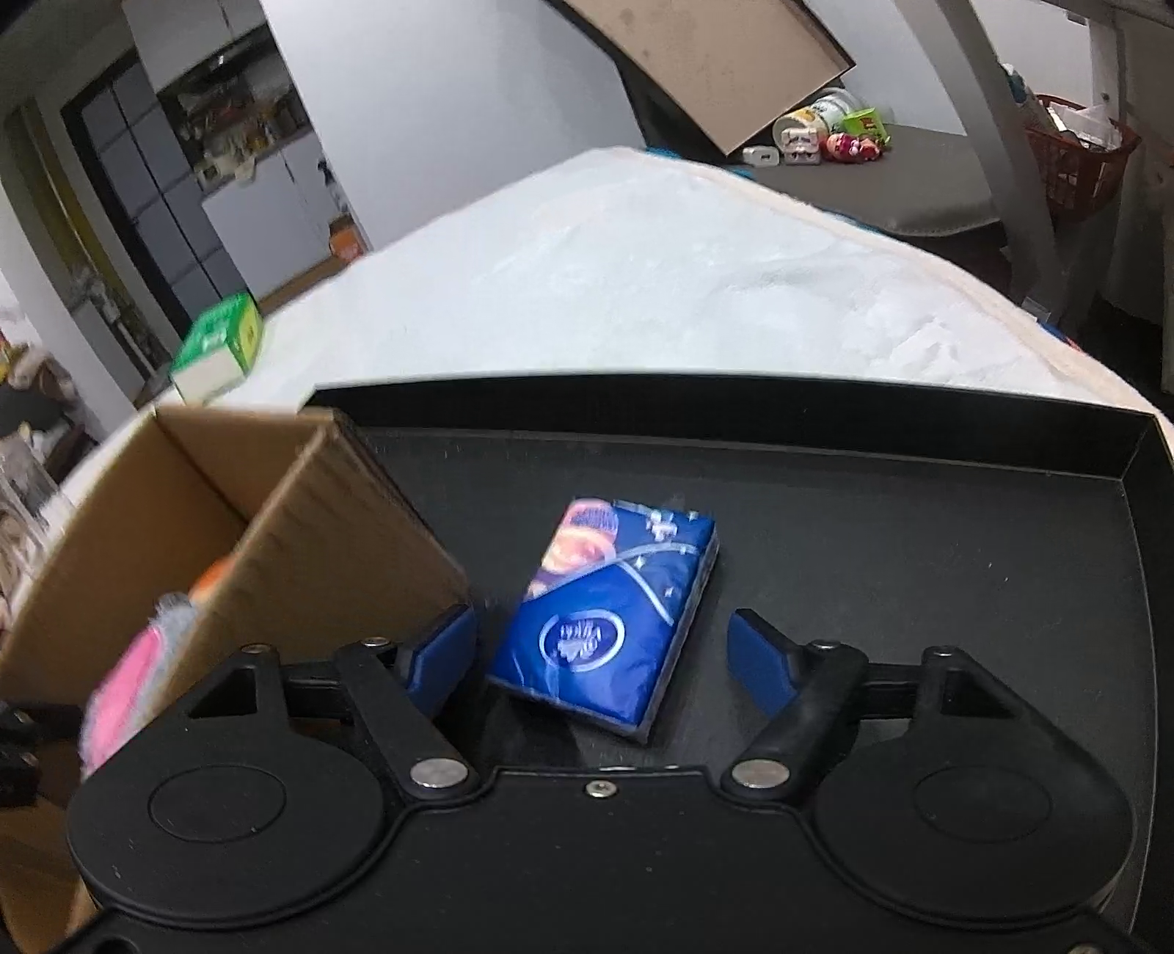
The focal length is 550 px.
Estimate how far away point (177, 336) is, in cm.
236.3
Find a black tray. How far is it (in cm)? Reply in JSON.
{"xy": [894, 521], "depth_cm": 15.5}
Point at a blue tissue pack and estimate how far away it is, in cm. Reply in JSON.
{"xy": [593, 641], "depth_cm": 13.8}
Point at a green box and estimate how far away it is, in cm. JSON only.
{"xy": [218, 356], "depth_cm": 45.3}
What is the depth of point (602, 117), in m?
1.28
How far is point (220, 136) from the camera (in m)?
1.82
